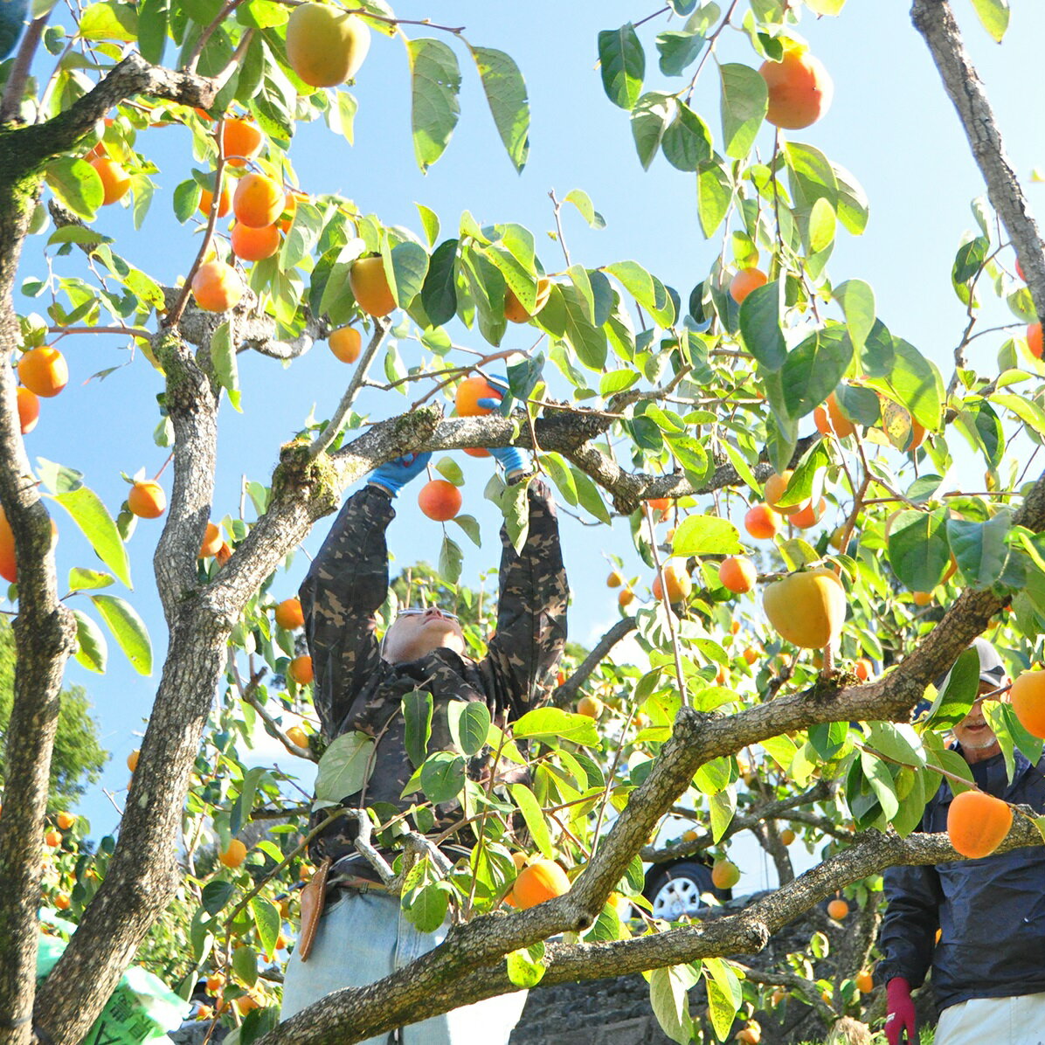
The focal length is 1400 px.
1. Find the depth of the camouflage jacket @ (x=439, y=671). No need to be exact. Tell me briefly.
Looks like 8 ft.
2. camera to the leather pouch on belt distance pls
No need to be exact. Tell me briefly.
Around 7 ft.
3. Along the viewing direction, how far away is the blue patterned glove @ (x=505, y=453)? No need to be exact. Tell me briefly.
I'd estimate 10 ft.
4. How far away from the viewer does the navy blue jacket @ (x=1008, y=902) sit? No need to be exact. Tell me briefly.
Approximately 8 ft.
